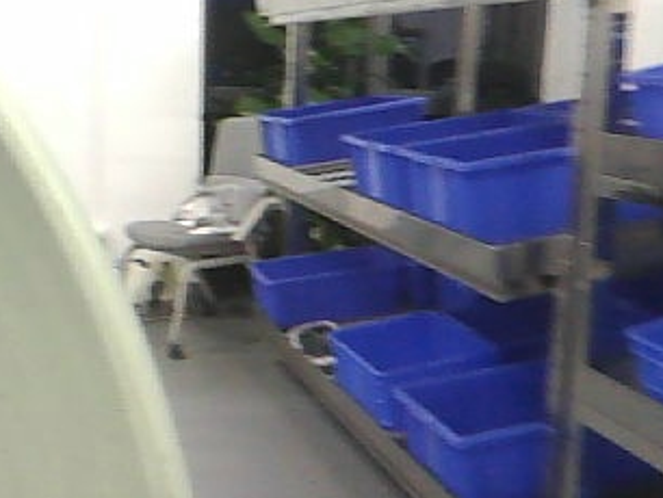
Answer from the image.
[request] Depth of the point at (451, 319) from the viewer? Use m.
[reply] 2.94
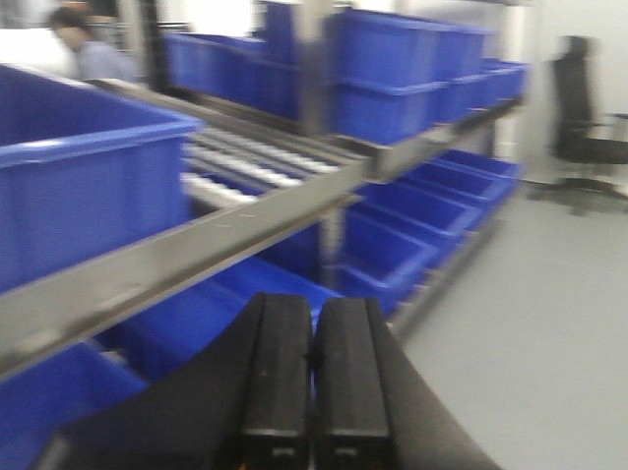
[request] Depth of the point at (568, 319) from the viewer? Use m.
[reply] 2.08
